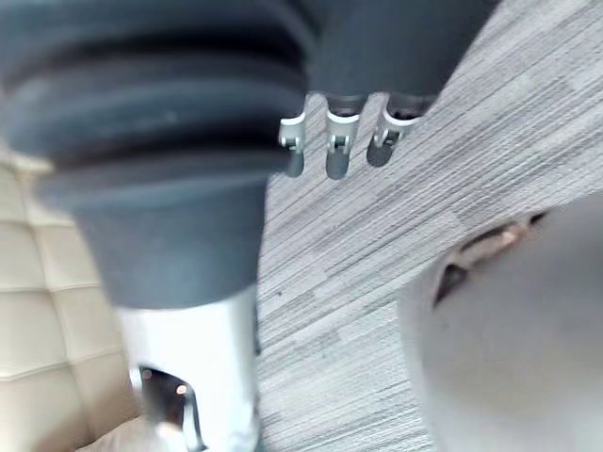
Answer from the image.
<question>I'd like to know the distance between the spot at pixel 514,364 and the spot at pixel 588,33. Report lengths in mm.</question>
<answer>671 millimeters</answer>
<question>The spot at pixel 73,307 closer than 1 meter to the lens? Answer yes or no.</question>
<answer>yes</answer>
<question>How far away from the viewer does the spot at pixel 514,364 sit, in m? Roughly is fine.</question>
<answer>0.06 meters</answer>
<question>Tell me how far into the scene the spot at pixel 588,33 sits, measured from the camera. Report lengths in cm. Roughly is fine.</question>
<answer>44 centimeters</answer>
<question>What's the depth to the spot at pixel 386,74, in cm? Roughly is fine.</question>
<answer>6 centimeters</answer>
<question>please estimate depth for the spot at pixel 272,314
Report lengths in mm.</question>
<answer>600 millimeters</answer>
